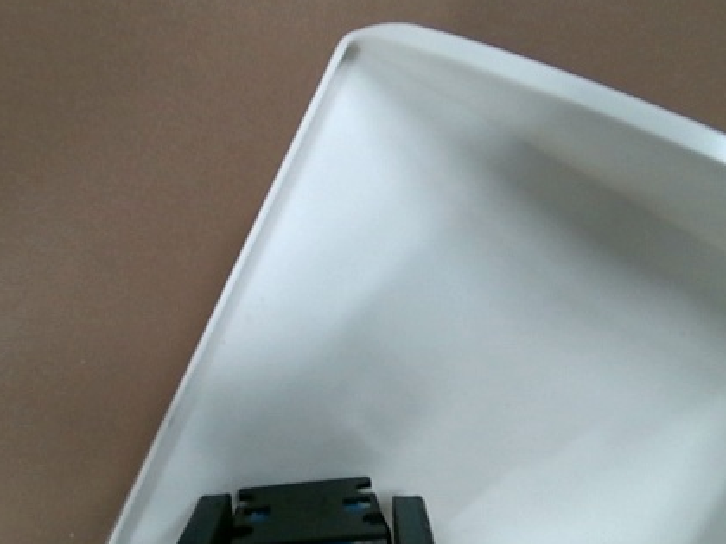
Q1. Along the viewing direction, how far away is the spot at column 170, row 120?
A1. approx. 22.0 cm

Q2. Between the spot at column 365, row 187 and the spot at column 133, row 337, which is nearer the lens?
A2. the spot at column 365, row 187

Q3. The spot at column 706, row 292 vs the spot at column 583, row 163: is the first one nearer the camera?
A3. no

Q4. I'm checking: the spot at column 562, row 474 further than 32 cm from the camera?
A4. no

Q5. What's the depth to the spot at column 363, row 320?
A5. approx. 15.5 cm

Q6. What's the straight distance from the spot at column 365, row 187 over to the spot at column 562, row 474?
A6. approx. 9.2 cm

